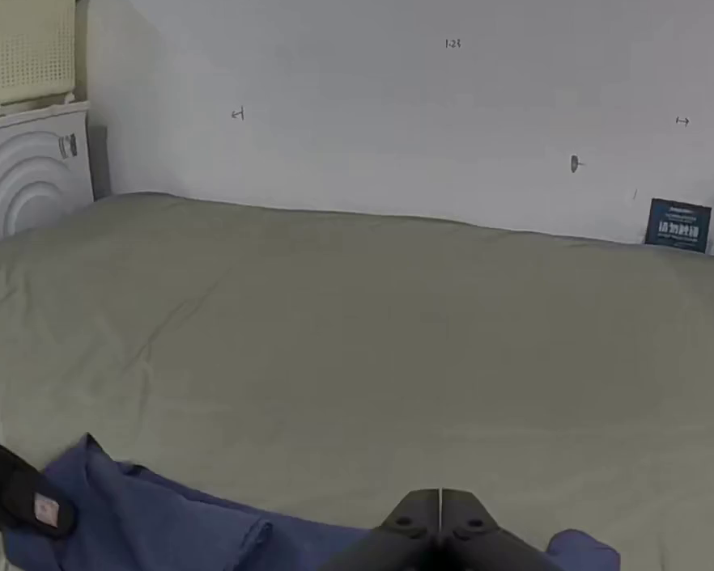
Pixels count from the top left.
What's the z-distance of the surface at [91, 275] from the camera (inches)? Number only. 32.9
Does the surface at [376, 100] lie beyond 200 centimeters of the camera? no
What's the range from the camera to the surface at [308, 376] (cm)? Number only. 53.7
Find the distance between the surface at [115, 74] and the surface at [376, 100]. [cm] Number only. 103.0
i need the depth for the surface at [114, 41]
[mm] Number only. 1418
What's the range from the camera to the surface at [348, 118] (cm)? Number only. 123.6
